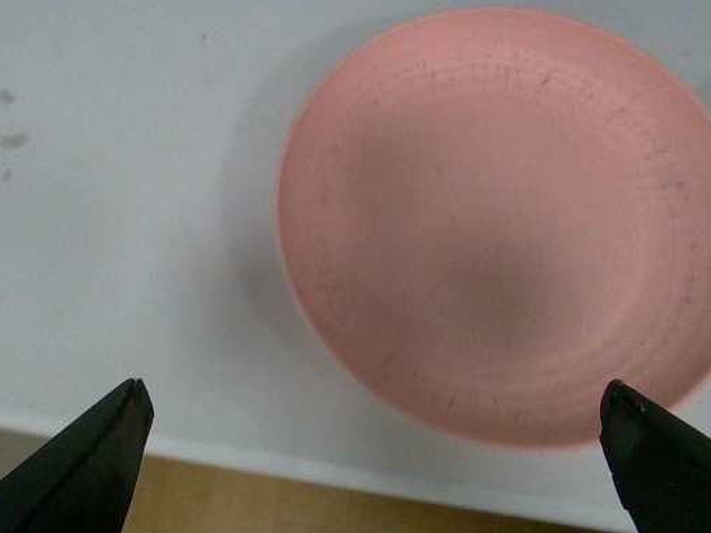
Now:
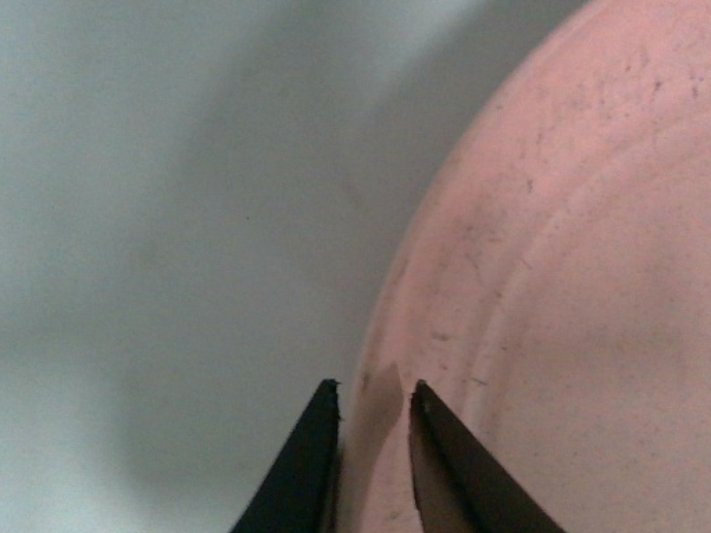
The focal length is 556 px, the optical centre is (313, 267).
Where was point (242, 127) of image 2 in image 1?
[287, 89]
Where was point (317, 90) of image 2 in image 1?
[315, 79]
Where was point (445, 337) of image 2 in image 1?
[345, 146]
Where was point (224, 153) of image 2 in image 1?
[279, 96]
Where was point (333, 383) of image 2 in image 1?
on the gripper
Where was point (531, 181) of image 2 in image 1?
[383, 100]
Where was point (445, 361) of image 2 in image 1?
[344, 153]
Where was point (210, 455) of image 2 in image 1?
[259, 192]
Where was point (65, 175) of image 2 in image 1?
[225, 99]
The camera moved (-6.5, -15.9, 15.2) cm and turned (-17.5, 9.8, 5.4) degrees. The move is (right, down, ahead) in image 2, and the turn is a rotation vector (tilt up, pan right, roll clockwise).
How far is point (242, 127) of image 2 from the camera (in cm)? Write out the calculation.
Match in image 1: (287, 89)
Lens distortion: small
Corrected for the turn = (287, 89) rotated by (17.5, -9.8, -5.4) degrees = (147, -126)
Disparity in y = -126 - 127 = -253 px
Pixels from centre = -126 - 267 = -393 px
Depth = (focal length * move down - pixels from centre * move ahead) / disparity = (556 * (-15.9) - (-393) * 15.2) / (-253) = (-8840.4 - (-5973.6)) / (-253) = -2866.8 / (-253) = 11.3 cm
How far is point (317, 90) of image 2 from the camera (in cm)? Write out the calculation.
Match in image 1: (315, 79)
Lens distortion: small
Corrected for the turn = (315, 79) rotated by (17.5, -9.8, -5.4) degrees = (180, -140)
Disparity in y = -140 - 90 = -230 px
Pixels from centre = -140 - 267 = -407 px
Depth = (focal length * move down - pixels from centre * move ahead) / disparity = (556 * (-15.9) - (-407) * 15.2) / (-230) = (-8840.4 - (-6186.4)) / (-230) = -2654 / (-230) = 11.5 cm
